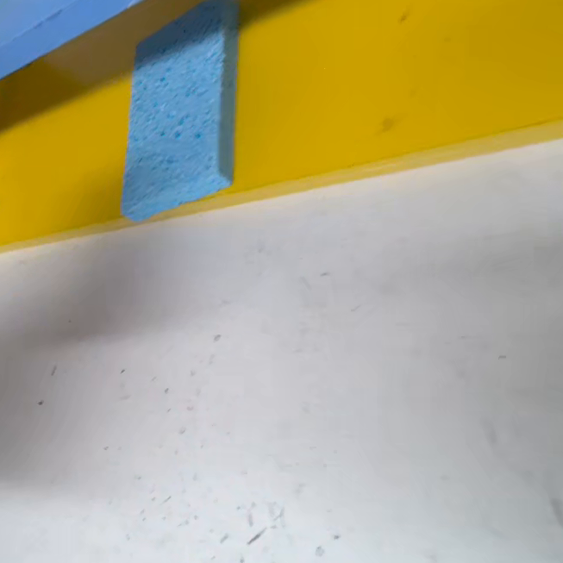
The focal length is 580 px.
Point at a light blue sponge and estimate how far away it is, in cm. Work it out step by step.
Location: (178, 151)
Edge pixels: (176, 206), (183, 15)
Size in the image = sqrt((183 - 176)^2 + (206 - 15)^2) = 191 px
Real size ≈ 11.9 cm
Distance from the camera = focal length * real size / size in the image = 580 * 11.9 / 191 = 36.1 cm
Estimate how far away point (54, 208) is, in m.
0.42
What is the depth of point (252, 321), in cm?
29.8
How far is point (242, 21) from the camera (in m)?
0.35
